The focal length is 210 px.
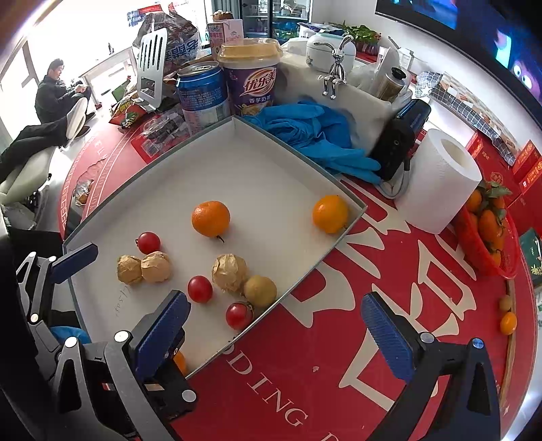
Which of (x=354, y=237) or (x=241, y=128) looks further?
(x=241, y=128)

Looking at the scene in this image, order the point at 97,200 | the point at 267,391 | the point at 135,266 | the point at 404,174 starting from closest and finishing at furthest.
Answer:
1. the point at 267,391
2. the point at 135,266
3. the point at 404,174
4. the point at 97,200

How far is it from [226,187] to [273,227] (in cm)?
7.4

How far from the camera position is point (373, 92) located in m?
0.175

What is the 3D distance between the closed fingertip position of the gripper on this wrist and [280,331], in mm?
60

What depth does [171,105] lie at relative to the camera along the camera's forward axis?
272 mm

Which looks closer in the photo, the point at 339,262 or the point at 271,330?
the point at 271,330

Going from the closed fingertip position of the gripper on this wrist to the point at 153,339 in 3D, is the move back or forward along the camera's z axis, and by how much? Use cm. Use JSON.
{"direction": "back", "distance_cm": 5.9}

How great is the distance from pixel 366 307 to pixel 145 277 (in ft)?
0.589

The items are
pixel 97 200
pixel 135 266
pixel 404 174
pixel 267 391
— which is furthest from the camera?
pixel 97 200

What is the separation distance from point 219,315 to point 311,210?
0.450ft

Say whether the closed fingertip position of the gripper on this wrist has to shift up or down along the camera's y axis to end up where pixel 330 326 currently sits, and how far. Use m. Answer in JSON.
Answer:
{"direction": "down", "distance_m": 0.046}

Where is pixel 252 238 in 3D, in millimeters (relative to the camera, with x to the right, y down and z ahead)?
(-20, 7, 202)

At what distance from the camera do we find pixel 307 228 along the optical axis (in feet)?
0.679

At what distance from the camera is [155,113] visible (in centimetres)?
31.6

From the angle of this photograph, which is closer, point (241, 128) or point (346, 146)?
point (346, 146)

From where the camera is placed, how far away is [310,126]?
0.227 metres

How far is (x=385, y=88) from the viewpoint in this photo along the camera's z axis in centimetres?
16.0

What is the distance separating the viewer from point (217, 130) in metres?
0.245

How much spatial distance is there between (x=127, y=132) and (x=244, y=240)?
352mm

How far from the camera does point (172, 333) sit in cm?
8.8

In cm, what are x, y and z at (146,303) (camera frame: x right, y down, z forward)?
(-12.1, 6.9, 16.6)

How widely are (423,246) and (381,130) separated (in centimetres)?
14.5

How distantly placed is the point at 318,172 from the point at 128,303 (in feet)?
0.775

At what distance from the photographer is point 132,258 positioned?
0.167 metres

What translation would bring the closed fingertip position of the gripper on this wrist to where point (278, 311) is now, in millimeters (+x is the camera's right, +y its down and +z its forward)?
(4, 32, 44)

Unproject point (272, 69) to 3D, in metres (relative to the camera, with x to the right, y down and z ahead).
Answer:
(-0.001, -0.200, 0.201)
